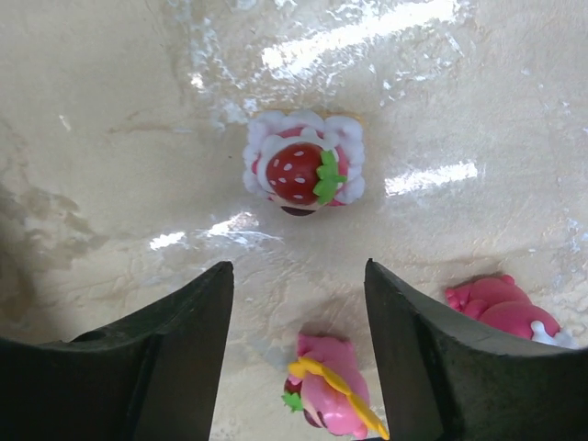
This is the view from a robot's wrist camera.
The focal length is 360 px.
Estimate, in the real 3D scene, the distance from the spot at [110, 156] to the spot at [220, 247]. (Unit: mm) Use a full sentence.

In the real scene, the spot at [110, 156] and the spot at [220, 247] are separated by 75 millimeters, point to point.

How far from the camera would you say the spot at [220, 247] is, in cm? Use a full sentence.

The camera is separated from the spot at [220, 247] by 20.4 centimeters.

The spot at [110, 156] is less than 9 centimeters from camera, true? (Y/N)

N.

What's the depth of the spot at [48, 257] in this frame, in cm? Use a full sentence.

The z-distance from the camera to the spot at [48, 257] is 21.6 centimeters.

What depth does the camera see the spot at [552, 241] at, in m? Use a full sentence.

The estimated depth of the spot at [552, 241] from the camera is 0.187 meters.

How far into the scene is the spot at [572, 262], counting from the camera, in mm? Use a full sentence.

Relative to the camera, the spot at [572, 262] sits at a depth of 190 millimeters.

